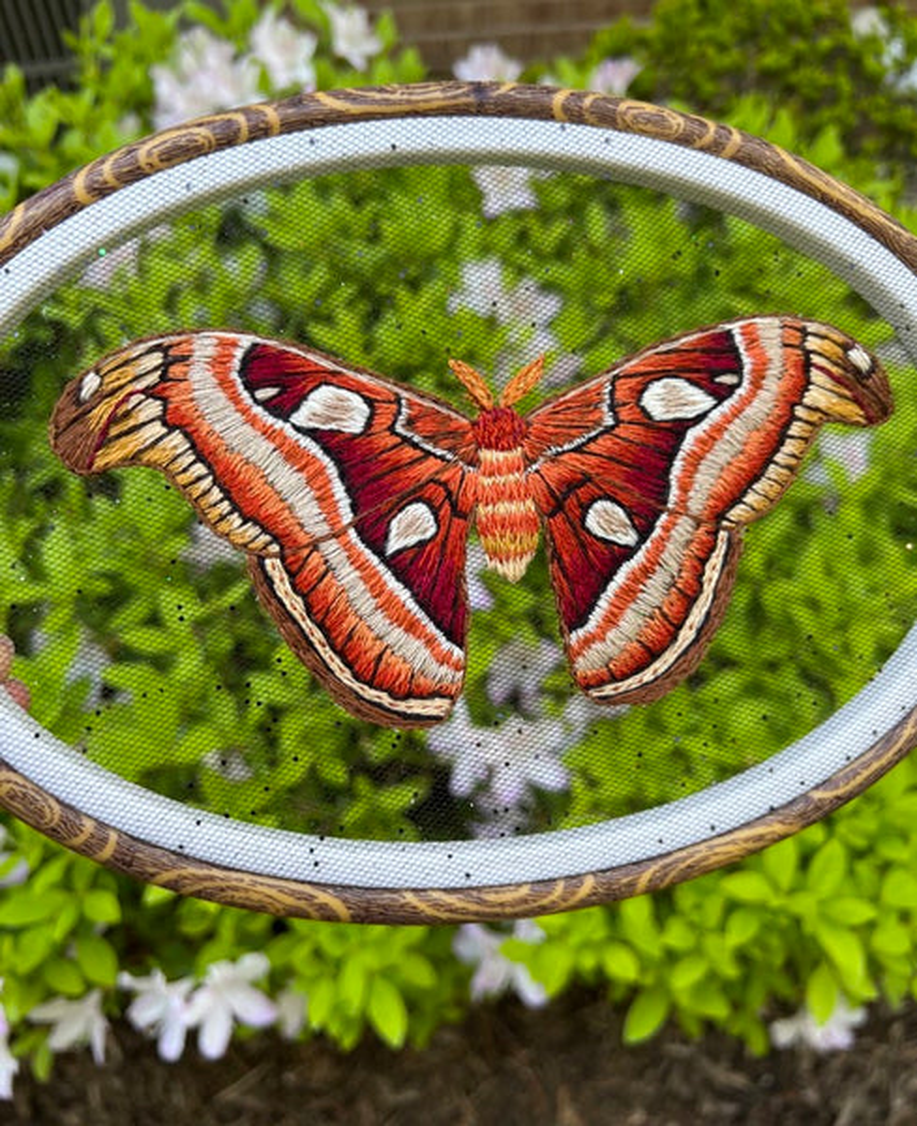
depth margin the pink flower located at (203, 79) over the white flower located at (503, 757): 0.293 meters
direct distance the white flower located at (503, 757)–the pink flower located at (203, 79): 0.485 meters
distance camera to point (12, 545): 0.708 meters
3D dist point (302, 894) to point (12, 545): 0.179 meters
dist point (252, 697) to point (884, 528): 0.270 meters
